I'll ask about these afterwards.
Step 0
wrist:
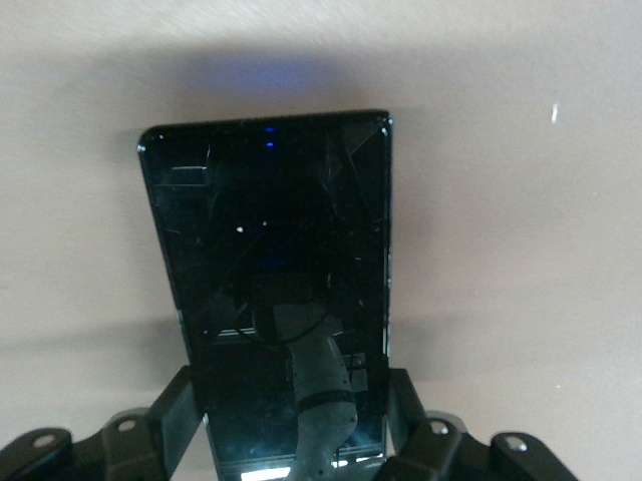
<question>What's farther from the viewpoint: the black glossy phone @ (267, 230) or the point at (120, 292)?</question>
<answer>The point at (120, 292).</answer>
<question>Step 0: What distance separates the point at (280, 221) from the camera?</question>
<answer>Approximately 113 millimeters.</answer>
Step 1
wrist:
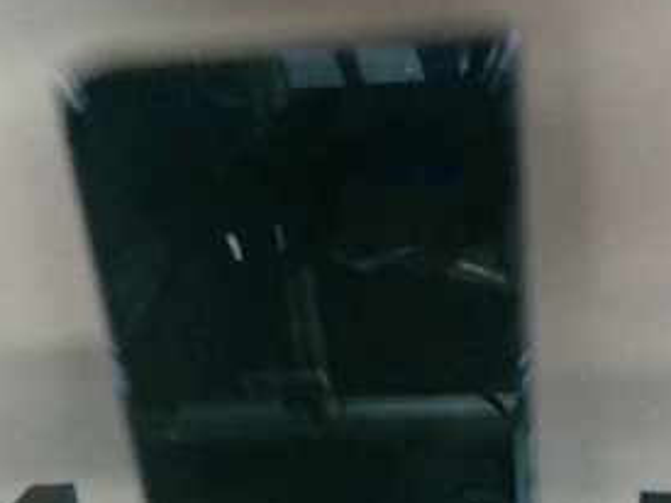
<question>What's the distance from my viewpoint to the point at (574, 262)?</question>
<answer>Approximately 164 millimeters.</answer>
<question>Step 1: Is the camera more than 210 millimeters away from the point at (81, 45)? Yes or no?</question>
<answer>No.</answer>
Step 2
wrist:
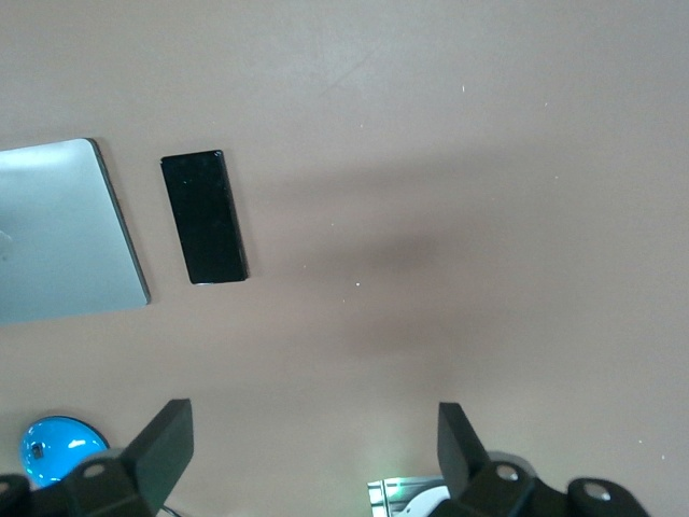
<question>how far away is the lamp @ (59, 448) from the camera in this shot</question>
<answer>Approximately 615 millimeters.</answer>
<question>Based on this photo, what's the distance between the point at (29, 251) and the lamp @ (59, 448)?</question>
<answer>Approximately 311 millimeters.</answer>
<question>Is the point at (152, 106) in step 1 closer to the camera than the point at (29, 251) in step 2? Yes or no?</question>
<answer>Yes.</answer>
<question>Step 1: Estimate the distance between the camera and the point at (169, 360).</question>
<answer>Approximately 155 millimeters.</answer>
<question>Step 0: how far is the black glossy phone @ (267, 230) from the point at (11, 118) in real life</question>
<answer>Approximately 81 millimeters.</answer>
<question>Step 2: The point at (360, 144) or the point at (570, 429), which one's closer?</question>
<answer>The point at (360, 144).</answer>
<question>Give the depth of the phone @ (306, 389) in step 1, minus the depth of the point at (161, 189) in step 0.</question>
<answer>47 millimeters.</answer>
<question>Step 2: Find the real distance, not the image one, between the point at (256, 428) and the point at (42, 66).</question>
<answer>Approximately 518 millimeters.</answer>
